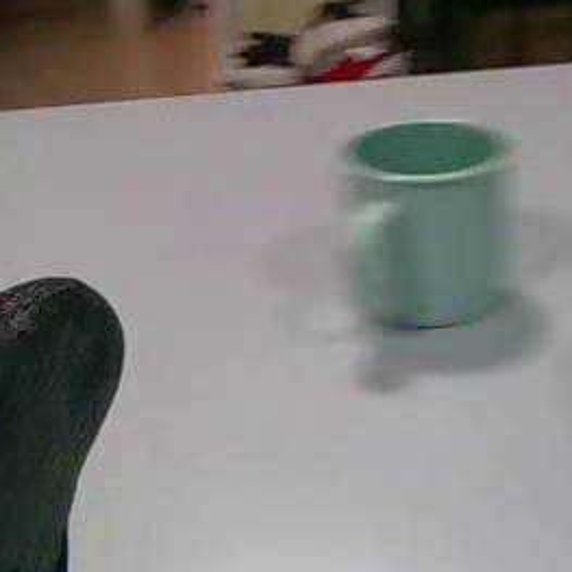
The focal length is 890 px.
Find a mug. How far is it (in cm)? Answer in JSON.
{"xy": [427, 225], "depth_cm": 39.1}
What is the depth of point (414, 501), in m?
0.316
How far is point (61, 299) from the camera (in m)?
0.092
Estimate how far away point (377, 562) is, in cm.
29.2
